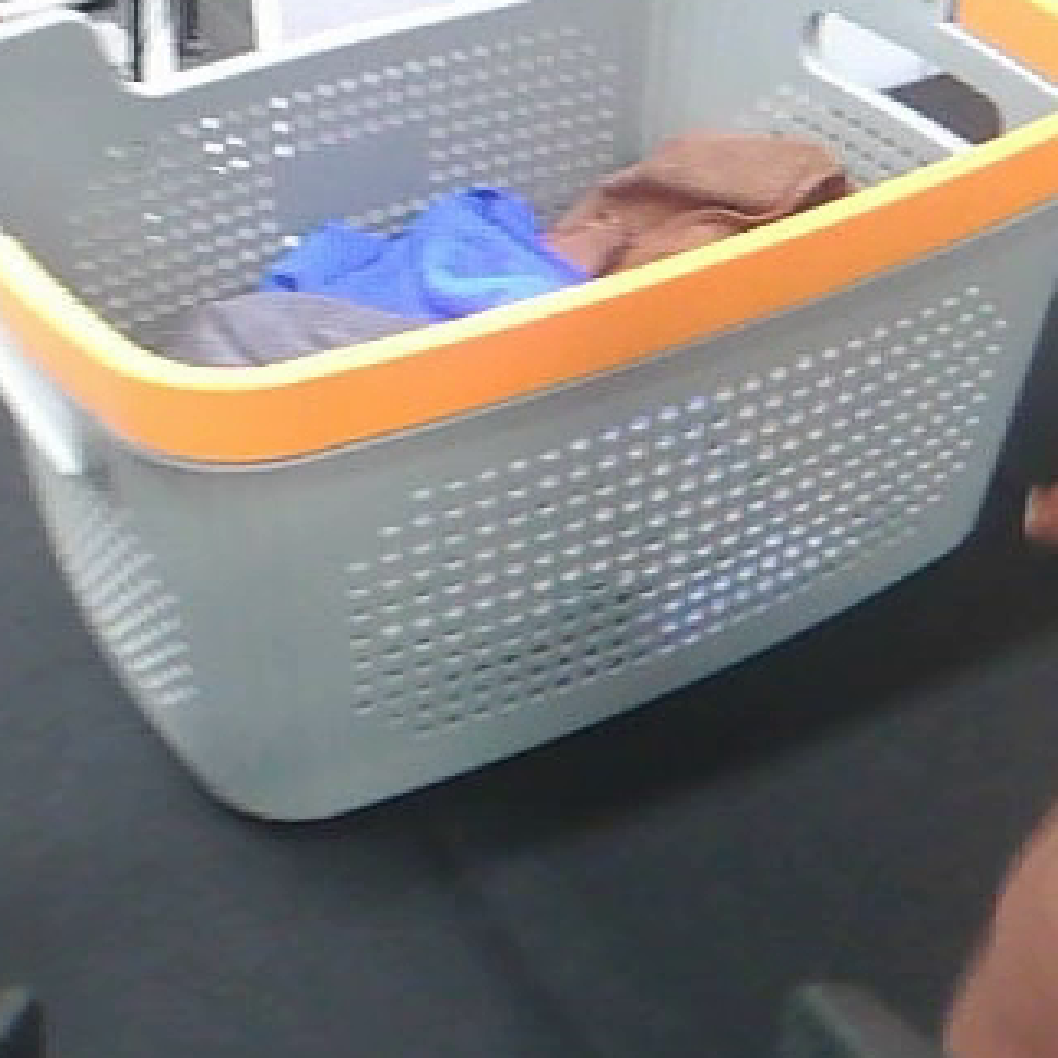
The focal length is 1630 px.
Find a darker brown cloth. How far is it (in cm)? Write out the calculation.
Pixel: (705, 188)
Edge pixels: (548, 240), (820, 145)
Span in pixels = √((820 − 548)² + (240 − 145)²) = 288 px
Actual span ≈ 10.4 cm
Depth = focal length × actual span ÷ span in pixels = 1630 × 10.4 ÷ 288 = 58.9 cm
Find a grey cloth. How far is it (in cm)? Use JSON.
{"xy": [276, 325], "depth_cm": 57.6}
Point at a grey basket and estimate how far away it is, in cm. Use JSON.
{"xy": [348, 623], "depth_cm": 45.8}
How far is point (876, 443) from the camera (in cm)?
52.3
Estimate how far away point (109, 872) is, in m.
0.52
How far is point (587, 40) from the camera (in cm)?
64.7
